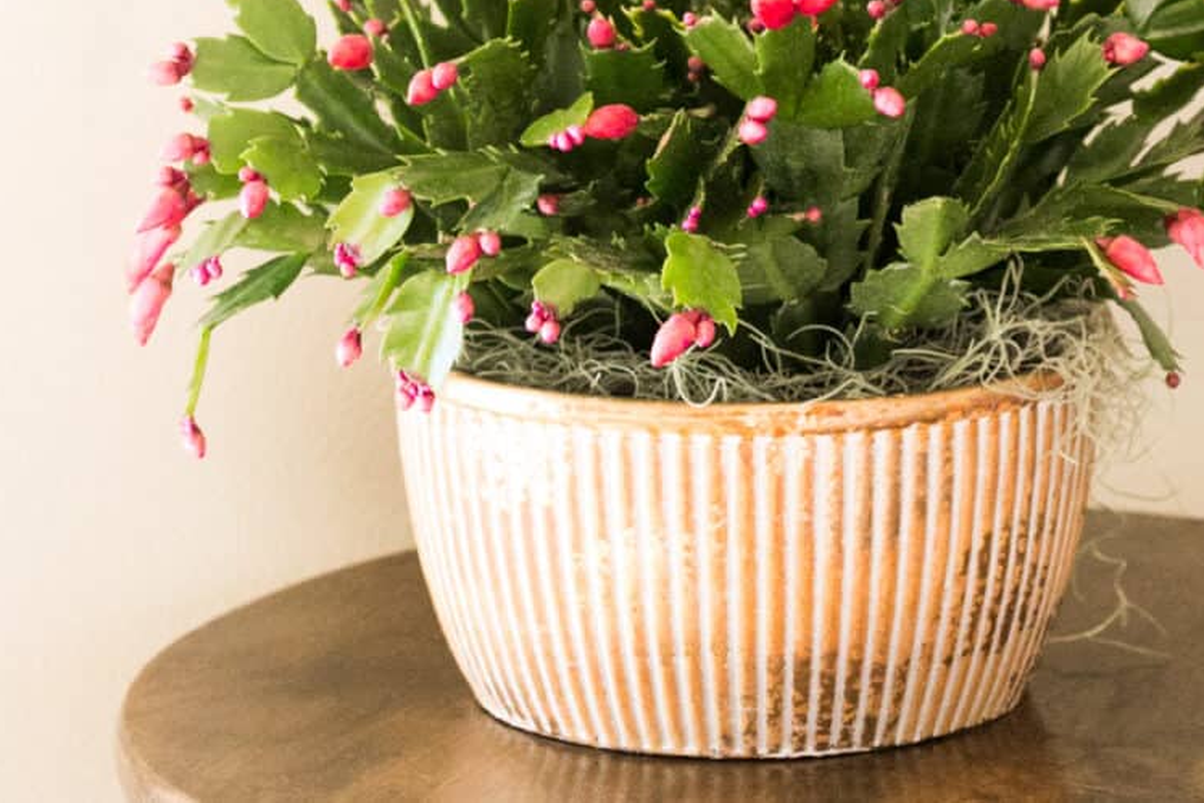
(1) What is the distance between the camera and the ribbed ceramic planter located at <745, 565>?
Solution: 33.4 in.
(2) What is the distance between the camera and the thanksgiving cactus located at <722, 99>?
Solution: 34.0 in.
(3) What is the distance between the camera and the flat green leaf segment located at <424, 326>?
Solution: 32.1 in.
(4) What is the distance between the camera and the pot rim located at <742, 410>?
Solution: 33.1 in.
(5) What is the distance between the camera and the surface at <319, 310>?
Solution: 44.3 in.
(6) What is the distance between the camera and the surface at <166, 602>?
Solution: 43.1 in.
